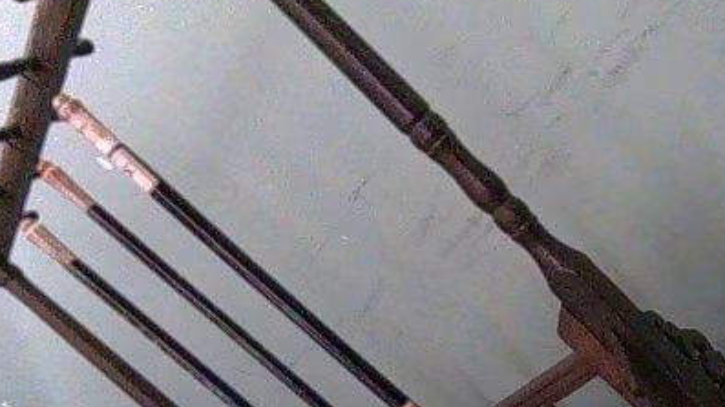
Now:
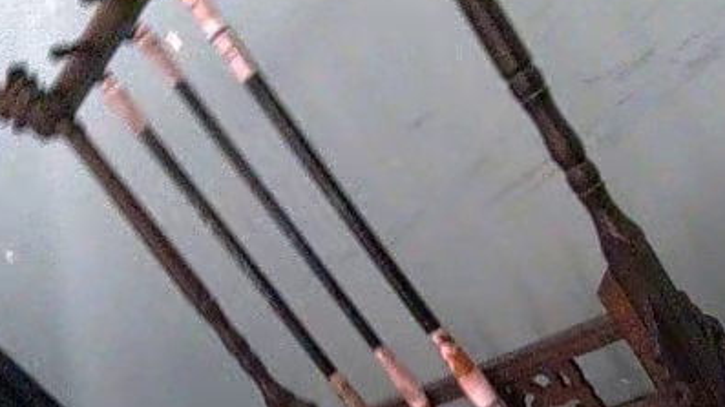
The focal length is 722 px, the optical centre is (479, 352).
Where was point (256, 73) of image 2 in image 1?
[160, 183]
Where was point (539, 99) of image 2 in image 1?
[445, 145]
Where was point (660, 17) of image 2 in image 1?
[568, 31]
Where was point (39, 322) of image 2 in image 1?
out of view
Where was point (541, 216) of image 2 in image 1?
[500, 257]
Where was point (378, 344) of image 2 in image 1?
out of view
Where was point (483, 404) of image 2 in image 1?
out of view
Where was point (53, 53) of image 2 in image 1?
out of view
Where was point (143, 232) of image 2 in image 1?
[98, 362]
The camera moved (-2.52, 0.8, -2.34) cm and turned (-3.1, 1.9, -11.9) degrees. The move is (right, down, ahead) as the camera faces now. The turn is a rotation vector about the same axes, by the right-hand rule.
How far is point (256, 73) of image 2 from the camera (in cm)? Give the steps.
In image 1: (160, 183)
Lens distortion: small
Without the rotation = (160, 183) rotated by (3.1, -1.9, 11.9) degrees = (173, 72)
Parallax in x = 173 - 256 = -83 px
Pixels from centre = 173 - 479 = -306 px
Depth = (focal length * move right - pixels from centre * move ahead) / parallax = (722 * (-2.52) - (-306) * (-2.34)) / (-83) = (-1819.44 - 716.04) / (-83) = -2535.48 / (-83) = 30.5 cm
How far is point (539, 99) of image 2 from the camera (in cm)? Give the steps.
In image 1: (445, 145)
Lens distortion: small
Without the rotation = (445, 145) rotated by (3.1, -1.9, 11.9) degrees = (469, 97)
Parallax in x = 469 - 539 = -70 px
Pixels from centre = 469 - 479 = -10 px
Depth = (focal length * move right - pixels from centre * move ahead) / parallax = (722 * (-2.52) - (-10) * (-2.34)) / (-70) = (-1819.44 - 23.4) / (-70) = -1842.84 / (-70) = 26.3 cm
